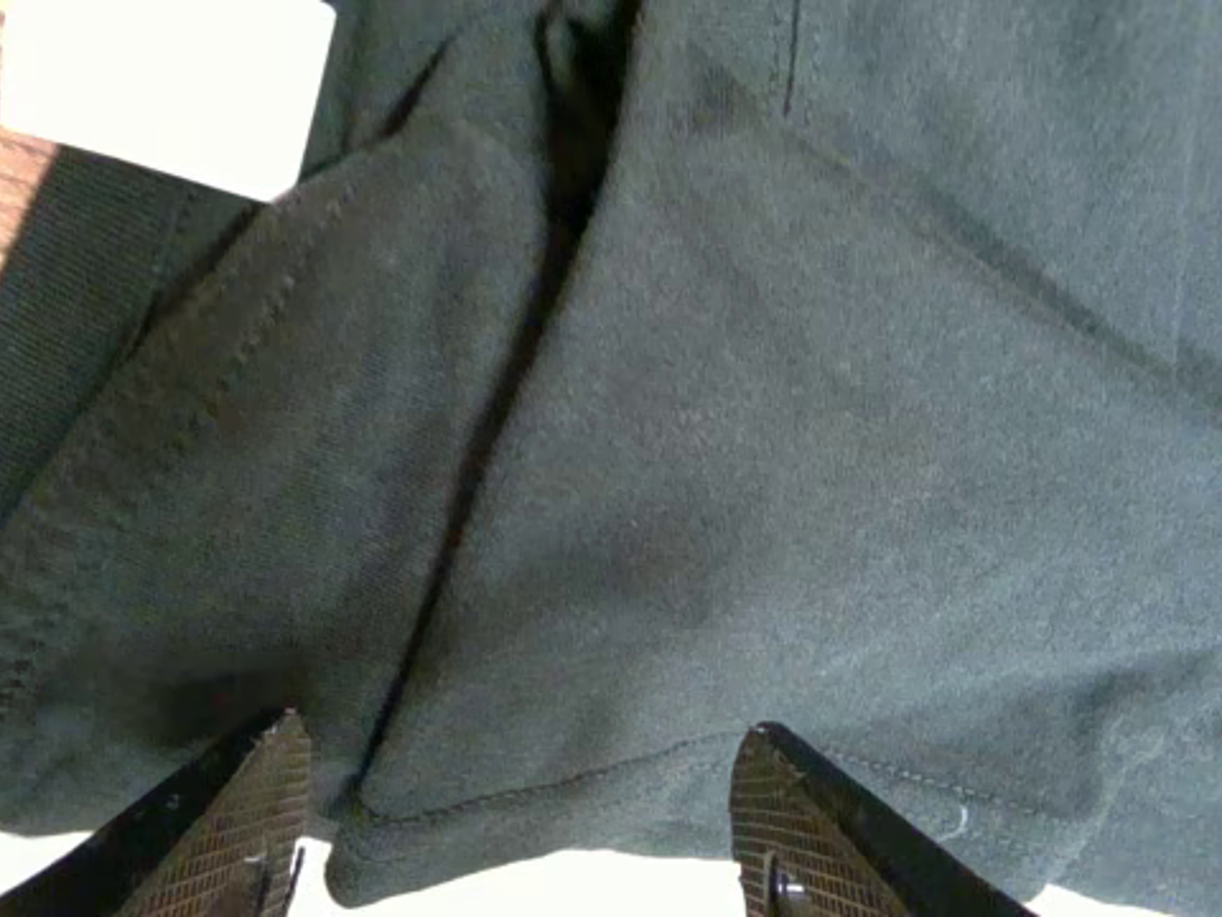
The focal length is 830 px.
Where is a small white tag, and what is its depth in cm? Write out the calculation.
Pixel: (171, 85)
Endpoints: (1, 100), (316, 100)
Apparent size = 316 - 1 = 315 px
Actual size: about 3.8 cm
Distance from the camera = focal length * actual size / apparent size = 830 * 3.8 / 315 = 10.0 cm
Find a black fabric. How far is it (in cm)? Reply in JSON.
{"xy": [742, 390], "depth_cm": 13.2}
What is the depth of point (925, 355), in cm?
13.8
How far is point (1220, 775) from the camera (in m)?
0.193
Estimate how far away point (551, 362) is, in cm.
12.4
